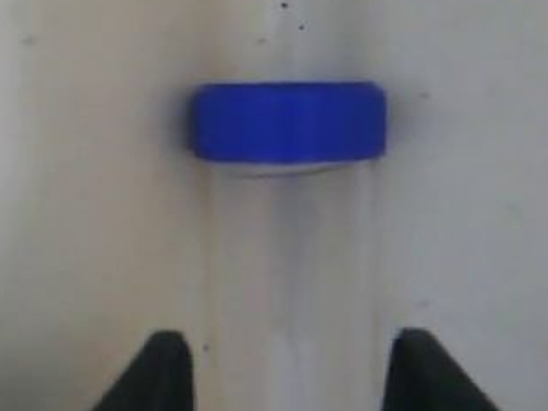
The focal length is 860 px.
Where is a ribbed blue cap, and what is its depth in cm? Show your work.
Location: (290, 122)
Opposite edges: (284, 83), (286, 164)
Size in the image = √((286 - 284)² + (164 - 83)²) = 81 px
Real size ≈ 1.1 cm
Depth = focal length · real size / size in the image = 860 · 1.1 / 81 = 11.7 cm
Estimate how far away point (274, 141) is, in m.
0.117
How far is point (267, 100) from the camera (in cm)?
11.8
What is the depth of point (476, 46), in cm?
13.5
